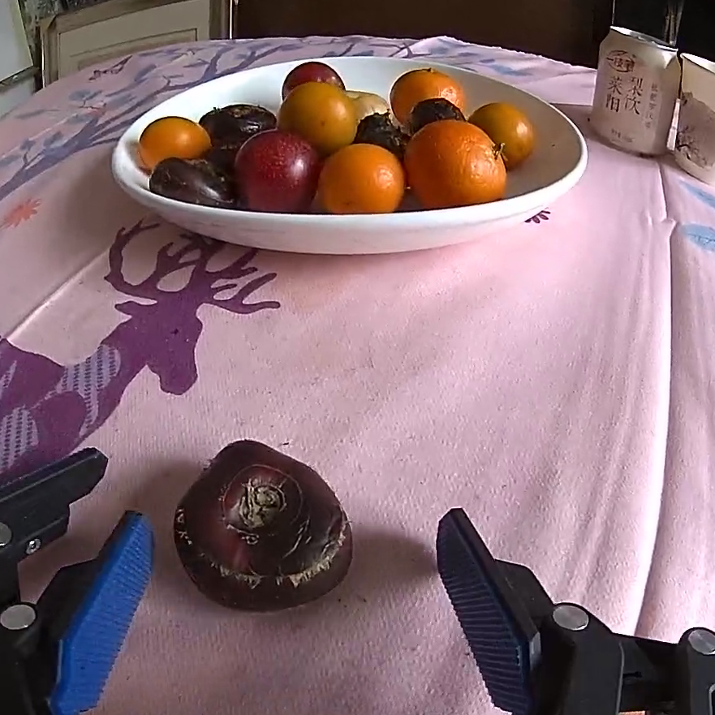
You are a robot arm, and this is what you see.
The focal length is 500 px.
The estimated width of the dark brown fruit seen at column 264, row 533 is 41 millimetres.
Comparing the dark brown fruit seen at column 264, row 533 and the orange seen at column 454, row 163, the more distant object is the orange.
